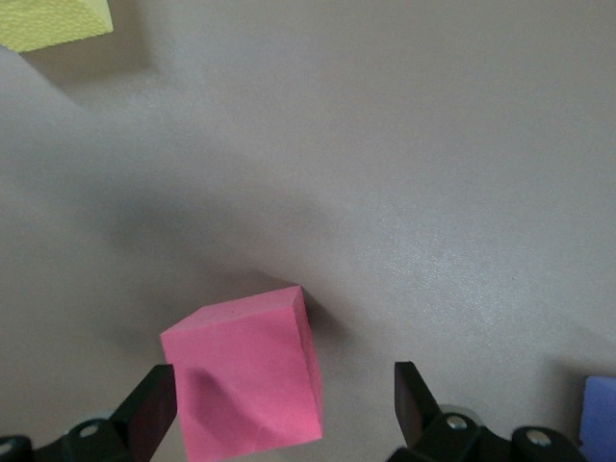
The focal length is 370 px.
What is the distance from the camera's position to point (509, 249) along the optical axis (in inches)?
8.42

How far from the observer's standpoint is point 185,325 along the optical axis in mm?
169

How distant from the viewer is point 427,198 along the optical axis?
21.4 centimetres

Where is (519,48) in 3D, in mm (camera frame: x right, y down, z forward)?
(120, -106, 213)

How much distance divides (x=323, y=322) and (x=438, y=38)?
0.581 feet

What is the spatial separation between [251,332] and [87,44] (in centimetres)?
19.4

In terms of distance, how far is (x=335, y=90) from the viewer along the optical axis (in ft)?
0.702

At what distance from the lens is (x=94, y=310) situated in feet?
0.709

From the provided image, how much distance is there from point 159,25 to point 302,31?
0.083 m

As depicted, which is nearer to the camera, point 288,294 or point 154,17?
point 288,294

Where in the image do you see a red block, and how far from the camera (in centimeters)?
(247, 386), 15.6 centimeters

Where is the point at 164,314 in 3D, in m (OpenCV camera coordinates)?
(-0.085, 0.048, 0.216)

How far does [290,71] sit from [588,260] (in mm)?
204

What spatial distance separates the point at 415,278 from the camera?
0.215 meters

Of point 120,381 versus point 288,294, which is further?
point 120,381

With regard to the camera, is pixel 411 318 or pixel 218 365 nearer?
pixel 218 365

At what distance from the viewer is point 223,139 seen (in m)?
0.215

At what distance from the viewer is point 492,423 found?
0.215m
